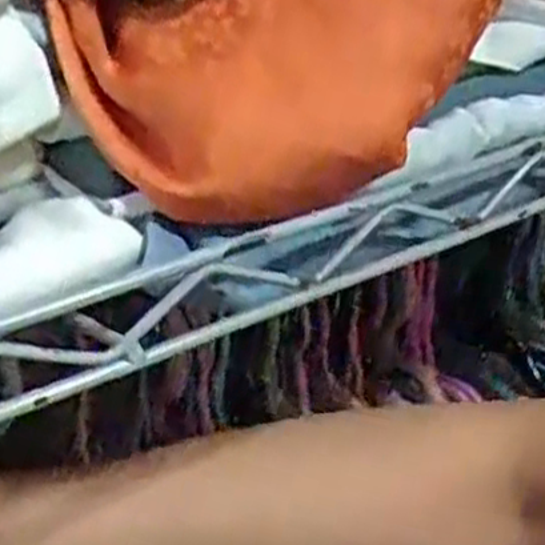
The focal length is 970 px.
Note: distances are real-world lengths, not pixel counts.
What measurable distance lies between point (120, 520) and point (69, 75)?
152 millimetres

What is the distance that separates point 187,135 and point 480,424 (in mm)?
154

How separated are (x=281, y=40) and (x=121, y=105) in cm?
4.6

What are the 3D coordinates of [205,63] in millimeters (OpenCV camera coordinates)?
(-17, -54, 257)

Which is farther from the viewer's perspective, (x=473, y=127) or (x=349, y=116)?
(x=473, y=127)

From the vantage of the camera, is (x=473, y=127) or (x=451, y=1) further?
(x=473, y=127)

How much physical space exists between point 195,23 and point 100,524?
171 millimetres

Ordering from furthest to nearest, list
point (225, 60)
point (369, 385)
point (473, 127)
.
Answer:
point (369, 385) > point (473, 127) > point (225, 60)

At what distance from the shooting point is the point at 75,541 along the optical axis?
1.088 feet

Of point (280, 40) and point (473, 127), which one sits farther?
point (473, 127)

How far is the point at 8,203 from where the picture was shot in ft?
0.912

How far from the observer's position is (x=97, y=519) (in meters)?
0.331

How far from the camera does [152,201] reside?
0.263 metres

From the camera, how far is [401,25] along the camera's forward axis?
26.3 cm

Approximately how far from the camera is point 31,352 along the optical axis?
0.218m

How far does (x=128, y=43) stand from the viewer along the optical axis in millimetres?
268

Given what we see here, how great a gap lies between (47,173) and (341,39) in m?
0.093

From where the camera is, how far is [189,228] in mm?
263

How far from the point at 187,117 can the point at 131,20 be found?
0.036 meters

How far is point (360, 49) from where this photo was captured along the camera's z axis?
263 millimetres

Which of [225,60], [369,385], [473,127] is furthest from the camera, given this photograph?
[369,385]

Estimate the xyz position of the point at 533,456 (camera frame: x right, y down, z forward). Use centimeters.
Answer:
(9.0, 6.3, 32.7)

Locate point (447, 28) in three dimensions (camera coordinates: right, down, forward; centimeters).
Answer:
(4.8, -6.6, 26.7)
